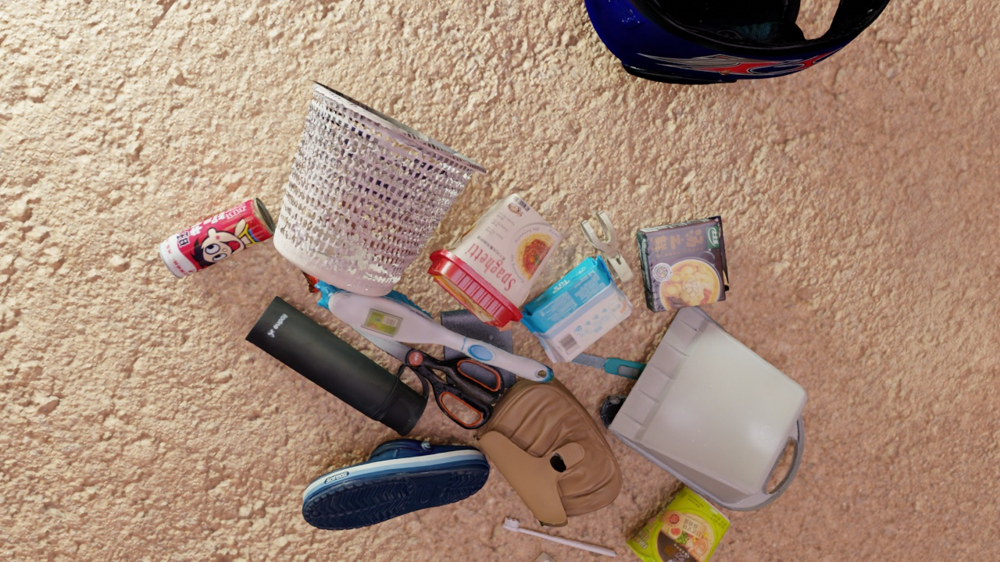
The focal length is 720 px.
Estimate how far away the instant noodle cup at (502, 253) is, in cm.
81.6
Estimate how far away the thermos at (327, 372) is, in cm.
94.5
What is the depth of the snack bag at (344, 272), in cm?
93.6
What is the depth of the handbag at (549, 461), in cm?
97.8
